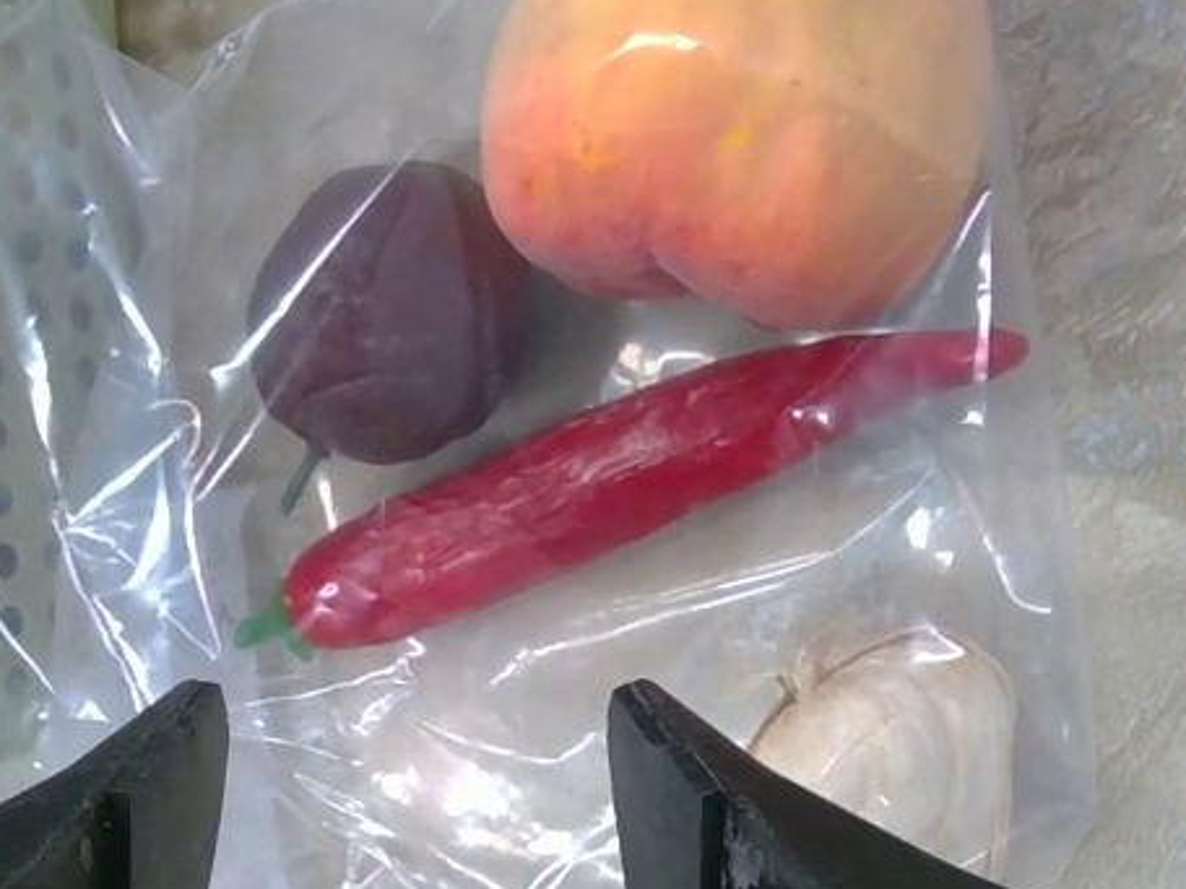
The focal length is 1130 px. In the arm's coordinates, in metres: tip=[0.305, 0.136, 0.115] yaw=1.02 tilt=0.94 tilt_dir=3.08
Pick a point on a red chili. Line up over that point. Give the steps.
Red chili: pixel (646, 458)
Where the gripper would land: (687, 615)
Offset right in the picture ≈ 0.000 m
Offset up in the picture ≈ 0.032 m
Picture right, in the arm's axes = (cos(yaw), sin(yaw)) = (cos(1.02), sin(1.02)) = (0.523, 0.852)
Picture up, in the arm's axes = (-sin(yaw), cos(yaw)) = (-0.852, 0.523)
Move = offset right × picture right + offset up × picture up = 0.000 × (0.523, 0.852) + 0.032 × (-0.852, 0.523) = (-0.027, 0.017) m
Goal = tip + move = (0.305, 0.136) + (-0.027, 0.017) = (0.278, 0.153) m
Distance to move = √((-0.027)² + 0.017²) = 0.032 m
Lined up to begin with (within 0.02 m)? 0.032 ≥ 0.02, so no
